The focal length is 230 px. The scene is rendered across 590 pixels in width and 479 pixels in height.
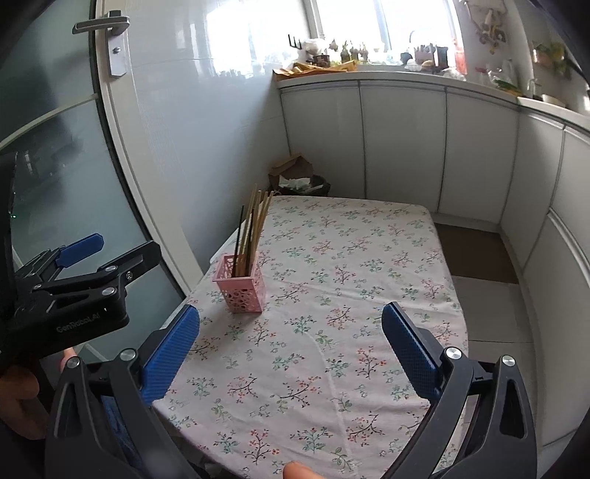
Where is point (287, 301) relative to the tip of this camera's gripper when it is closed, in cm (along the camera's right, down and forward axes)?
(-0.8, 7.9, 32.4)

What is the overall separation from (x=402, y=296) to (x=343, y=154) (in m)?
0.83

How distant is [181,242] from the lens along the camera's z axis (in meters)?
0.49

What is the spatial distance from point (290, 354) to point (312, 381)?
0.210 feet

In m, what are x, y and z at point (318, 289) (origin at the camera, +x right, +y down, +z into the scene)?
(0.058, 0.093, 0.468)

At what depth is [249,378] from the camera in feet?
1.06

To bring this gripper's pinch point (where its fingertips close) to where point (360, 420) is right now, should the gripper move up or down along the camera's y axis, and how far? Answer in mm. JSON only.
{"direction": "down", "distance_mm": 213}

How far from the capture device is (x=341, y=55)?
1.12 meters

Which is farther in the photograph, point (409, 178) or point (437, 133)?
point (409, 178)

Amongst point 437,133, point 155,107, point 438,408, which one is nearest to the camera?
point 438,408

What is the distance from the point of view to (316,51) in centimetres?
112.9

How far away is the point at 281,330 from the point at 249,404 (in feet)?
0.50

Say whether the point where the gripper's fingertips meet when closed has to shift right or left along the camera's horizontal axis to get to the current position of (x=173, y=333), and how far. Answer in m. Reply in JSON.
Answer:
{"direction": "left", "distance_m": 0.054}

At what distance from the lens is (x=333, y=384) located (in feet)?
0.97

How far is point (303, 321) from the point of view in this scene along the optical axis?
0.41 meters

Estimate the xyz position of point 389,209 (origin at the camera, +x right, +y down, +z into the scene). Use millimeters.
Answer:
(305, -107, 651)

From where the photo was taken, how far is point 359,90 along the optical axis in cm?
80.8

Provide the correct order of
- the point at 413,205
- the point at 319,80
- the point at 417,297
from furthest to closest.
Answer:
the point at 319,80
the point at 413,205
the point at 417,297

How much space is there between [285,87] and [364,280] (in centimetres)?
98.5

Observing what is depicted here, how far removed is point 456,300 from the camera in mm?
373

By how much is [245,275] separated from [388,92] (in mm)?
944

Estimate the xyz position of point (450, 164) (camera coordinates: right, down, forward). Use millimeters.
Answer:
(739, -372, 819)

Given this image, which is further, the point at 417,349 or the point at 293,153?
the point at 293,153

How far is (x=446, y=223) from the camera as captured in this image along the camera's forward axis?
1.01m

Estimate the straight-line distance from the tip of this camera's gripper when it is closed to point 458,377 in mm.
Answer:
96

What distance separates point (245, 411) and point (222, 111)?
2.747 ft

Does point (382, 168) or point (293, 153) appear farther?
point (293, 153)
